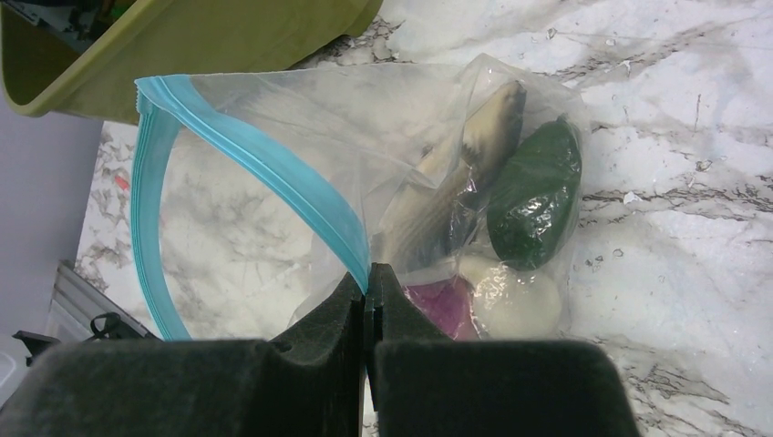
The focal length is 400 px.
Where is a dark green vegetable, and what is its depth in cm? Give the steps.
Pixel: (532, 213)
Endpoints: (529, 269), (538, 128)
Apparent size = √((538 − 529)² + (269 − 128)²) = 141 px
Actual size ≈ 9.5 cm
Depth = focal length × actual size / apparent size = 400 × 9.5 / 141 = 27.0 cm
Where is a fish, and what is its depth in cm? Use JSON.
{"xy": [444, 213], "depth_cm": 26.6}
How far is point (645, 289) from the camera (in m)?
0.252
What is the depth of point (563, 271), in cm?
26.9
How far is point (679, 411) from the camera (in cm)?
23.9
